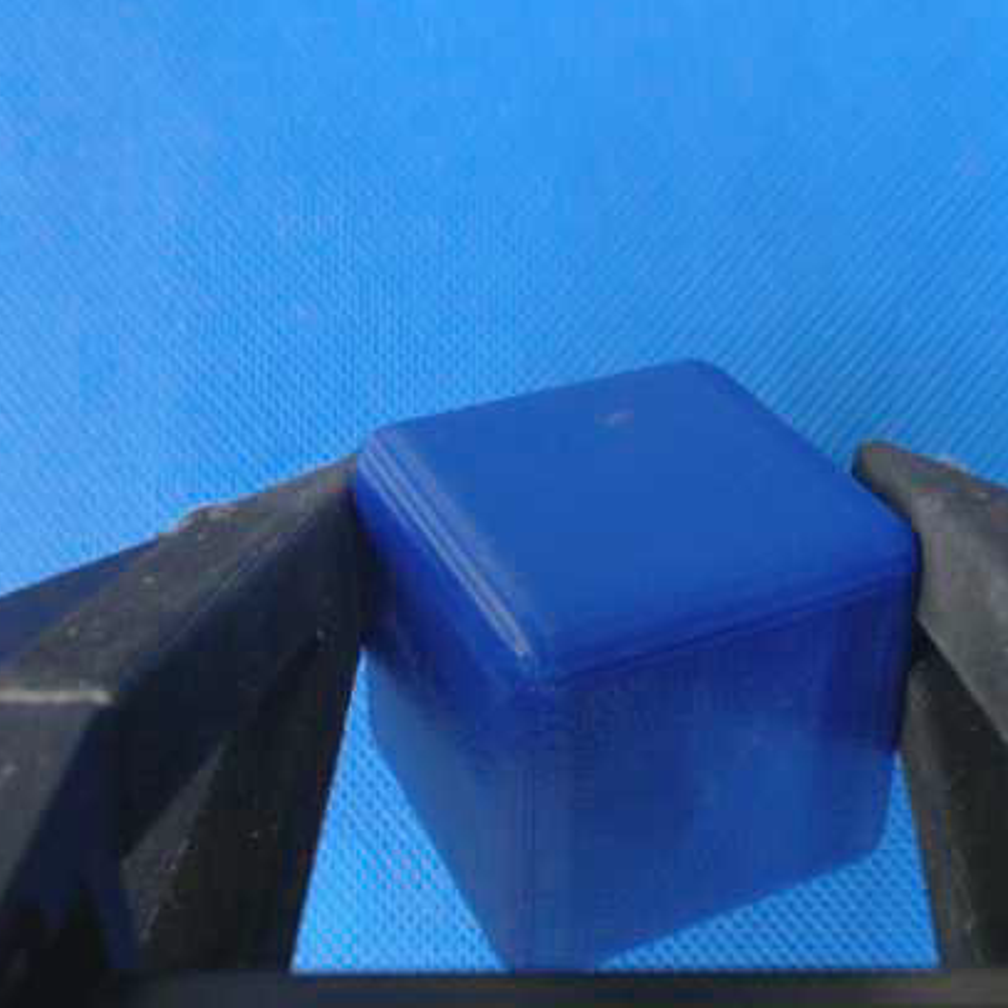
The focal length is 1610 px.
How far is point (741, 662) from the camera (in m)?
0.121
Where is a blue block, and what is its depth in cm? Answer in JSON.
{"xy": [635, 640], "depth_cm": 11.7}
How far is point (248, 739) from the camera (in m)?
0.128
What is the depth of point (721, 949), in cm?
19.9
